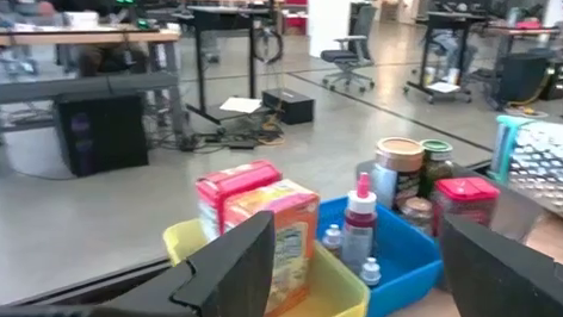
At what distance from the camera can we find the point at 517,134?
0.566 m

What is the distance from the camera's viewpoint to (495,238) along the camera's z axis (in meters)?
0.082

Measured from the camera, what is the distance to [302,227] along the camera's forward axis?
34.7 centimetres

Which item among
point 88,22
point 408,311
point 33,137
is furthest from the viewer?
point 33,137

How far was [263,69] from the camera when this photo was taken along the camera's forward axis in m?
4.458

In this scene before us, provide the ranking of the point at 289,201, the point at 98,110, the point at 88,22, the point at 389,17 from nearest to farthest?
the point at 289,201 < the point at 98,110 < the point at 88,22 < the point at 389,17

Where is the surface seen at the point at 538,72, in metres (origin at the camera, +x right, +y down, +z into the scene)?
(2.592, -0.876, 3.625)

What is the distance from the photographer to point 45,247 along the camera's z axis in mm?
1885

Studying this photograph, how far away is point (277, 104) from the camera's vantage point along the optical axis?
3.444 metres

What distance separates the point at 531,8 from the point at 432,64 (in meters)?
1.521

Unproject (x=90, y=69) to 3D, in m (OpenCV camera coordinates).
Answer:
(-1.239, -0.581, 2.661)

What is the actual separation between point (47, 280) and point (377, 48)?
4.958 metres

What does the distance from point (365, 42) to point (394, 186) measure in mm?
4111

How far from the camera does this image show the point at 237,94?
3.942m

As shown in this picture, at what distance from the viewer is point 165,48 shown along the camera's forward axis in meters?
2.779

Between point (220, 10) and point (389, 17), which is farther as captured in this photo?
point (389, 17)

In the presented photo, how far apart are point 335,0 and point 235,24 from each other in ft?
8.410

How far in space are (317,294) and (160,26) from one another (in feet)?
9.234

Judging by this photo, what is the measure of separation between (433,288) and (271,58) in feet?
11.366

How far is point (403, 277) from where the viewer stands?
0.337 m

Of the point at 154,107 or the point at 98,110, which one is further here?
the point at 154,107

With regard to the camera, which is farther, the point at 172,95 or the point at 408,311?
the point at 172,95

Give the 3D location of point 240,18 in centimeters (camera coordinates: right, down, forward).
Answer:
(-31.6, -110.7, 310.5)
